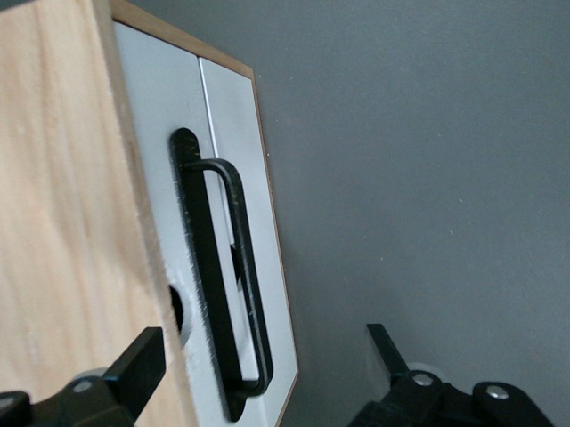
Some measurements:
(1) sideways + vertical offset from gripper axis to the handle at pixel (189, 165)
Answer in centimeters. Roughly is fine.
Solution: Left by 5 centimeters, then up by 9 centimeters.
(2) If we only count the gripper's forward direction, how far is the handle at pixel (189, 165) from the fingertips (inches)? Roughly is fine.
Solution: 2 inches.
